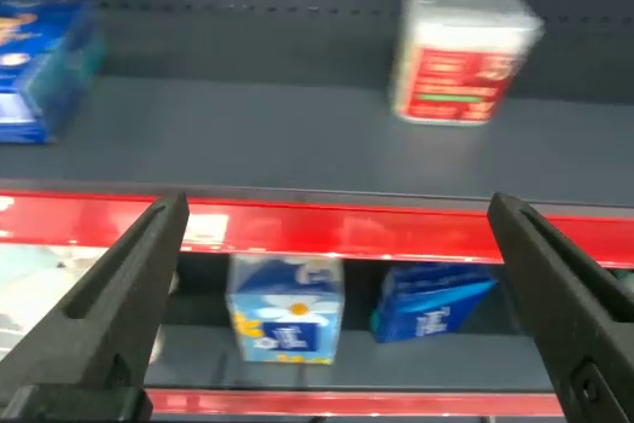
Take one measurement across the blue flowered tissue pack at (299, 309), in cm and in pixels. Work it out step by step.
True span ≈ 13.8 cm
Edge pixels: (228, 307), (341, 311)
Span in pixels = sqrt((341 - 228)^2 + (311 - 307)^2) = 113 px
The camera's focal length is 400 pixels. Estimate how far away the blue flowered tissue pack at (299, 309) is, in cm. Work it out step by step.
Distance = focal length * true span / span in pixels = 400 * 13.8 / 113 = 48.8 cm
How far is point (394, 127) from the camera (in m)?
0.33
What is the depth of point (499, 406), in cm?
60.5
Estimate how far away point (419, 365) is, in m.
0.61
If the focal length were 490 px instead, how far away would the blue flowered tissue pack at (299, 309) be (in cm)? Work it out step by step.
Distance = focal length * true span / span in pixels = 490 * 13.8 / 113 = 59.8 cm
